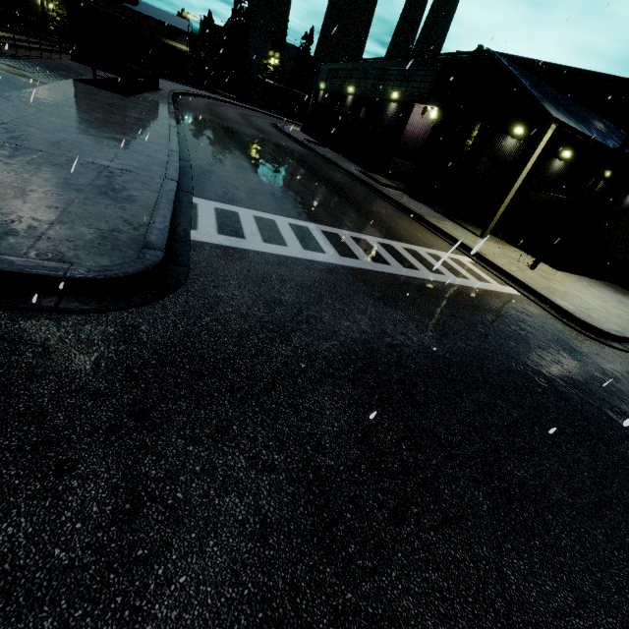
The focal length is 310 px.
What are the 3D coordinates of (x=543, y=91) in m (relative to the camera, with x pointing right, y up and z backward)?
(11.44, 11.15, -15.75)

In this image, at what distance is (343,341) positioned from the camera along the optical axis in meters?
5.14

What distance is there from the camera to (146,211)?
20.6ft

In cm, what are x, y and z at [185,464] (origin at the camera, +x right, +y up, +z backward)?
(-115, -133, -280)

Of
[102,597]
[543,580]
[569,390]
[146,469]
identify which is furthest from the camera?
[569,390]

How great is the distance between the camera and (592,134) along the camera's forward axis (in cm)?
1466

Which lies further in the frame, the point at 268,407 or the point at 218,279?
the point at 218,279

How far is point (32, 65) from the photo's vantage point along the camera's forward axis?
19.8m

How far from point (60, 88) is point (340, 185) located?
543 inches

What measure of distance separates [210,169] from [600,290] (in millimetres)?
17746

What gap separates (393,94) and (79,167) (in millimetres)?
24518

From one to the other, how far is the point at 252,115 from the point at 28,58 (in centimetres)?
2673

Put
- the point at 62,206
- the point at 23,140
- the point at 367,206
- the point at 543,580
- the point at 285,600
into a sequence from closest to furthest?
the point at 285,600 → the point at 543,580 → the point at 62,206 → the point at 23,140 → the point at 367,206

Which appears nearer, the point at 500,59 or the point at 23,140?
the point at 23,140

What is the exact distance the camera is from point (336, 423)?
3707 millimetres

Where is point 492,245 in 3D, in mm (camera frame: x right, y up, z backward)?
(8752, 3399, -15430)

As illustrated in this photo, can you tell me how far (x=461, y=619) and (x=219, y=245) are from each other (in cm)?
653

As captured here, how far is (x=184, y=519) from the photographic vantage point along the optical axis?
8.06ft

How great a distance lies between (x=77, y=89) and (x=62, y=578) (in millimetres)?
21033

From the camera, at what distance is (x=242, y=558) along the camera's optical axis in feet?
7.76

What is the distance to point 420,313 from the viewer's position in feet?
22.9

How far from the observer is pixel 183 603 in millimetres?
2070
